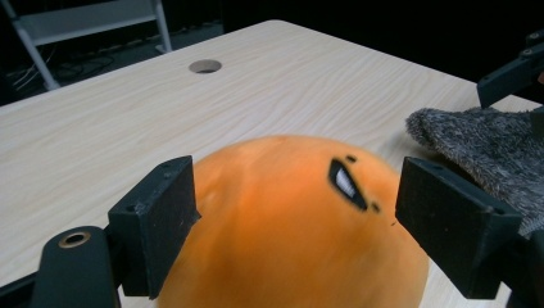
Query: Compute the depth of the spot at (177, 196) in camera coordinates. Answer in cm. Just the number.
Result: 8.2
Query: i need the depth for the plush at (289, 223)
Answer in cm. Just the number.
Result: 11.8
Query: Quick one: the cloth at (481, 148) nearer the lens than the spot at (230, 229)?
Result: nope
Query: Say which is more distant from the camera: the spot at (63, 109) or the spot at (458, 223).
Result: spot at (63, 109)
